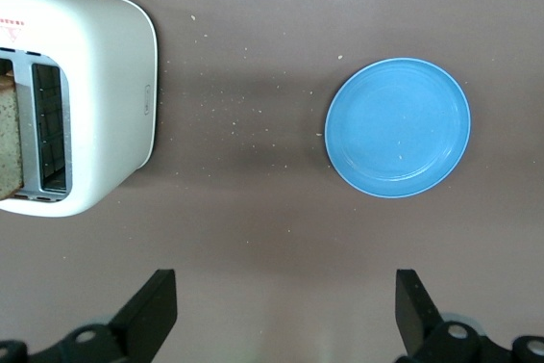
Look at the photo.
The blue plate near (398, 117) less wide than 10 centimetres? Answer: No.
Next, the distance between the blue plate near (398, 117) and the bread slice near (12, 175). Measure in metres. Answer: Close to 0.446 metres.
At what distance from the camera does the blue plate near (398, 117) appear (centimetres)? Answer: The depth is 52.0 centimetres.
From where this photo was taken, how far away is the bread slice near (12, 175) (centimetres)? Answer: About 35.6 centimetres from the camera.
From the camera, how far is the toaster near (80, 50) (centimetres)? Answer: I'd say 33.2 centimetres.
